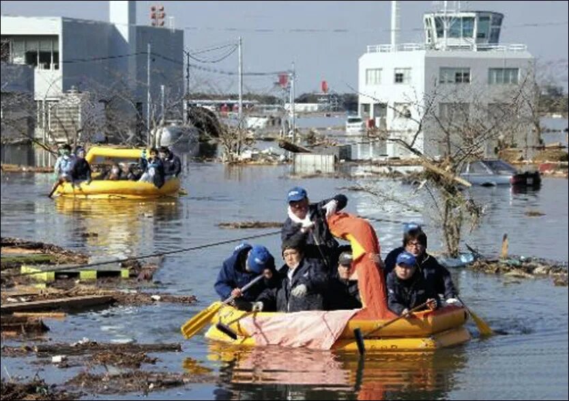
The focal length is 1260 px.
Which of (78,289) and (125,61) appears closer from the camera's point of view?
(78,289)

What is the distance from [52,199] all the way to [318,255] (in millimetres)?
21652

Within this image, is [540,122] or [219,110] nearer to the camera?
[219,110]

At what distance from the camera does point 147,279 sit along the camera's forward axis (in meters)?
20.6

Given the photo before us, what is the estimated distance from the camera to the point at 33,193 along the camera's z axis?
126 feet

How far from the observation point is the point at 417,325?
1512 cm

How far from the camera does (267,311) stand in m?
15.4

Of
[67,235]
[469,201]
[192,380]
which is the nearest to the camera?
[192,380]

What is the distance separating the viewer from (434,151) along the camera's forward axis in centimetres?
4775

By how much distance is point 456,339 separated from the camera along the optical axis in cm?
1559

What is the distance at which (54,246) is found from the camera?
2455 centimetres

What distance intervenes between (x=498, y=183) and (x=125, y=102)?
60.2ft

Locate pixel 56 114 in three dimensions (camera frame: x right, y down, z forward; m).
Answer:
(-10.35, -3.90, 57.12)

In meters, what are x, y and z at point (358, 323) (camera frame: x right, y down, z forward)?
(0.87, 1.45, 14.88)

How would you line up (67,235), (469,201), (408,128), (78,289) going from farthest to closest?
(408,128) → (67,235) → (469,201) → (78,289)

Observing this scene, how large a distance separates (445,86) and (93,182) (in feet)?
123

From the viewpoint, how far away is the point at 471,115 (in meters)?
47.5

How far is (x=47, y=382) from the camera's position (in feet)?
41.9

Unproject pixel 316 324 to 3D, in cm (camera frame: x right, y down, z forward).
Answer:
(38, 146, 1485)

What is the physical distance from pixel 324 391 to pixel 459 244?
39.0ft

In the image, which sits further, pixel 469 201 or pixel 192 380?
pixel 469 201

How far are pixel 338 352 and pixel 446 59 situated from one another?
6086 centimetres

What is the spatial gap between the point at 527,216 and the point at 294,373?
803 inches
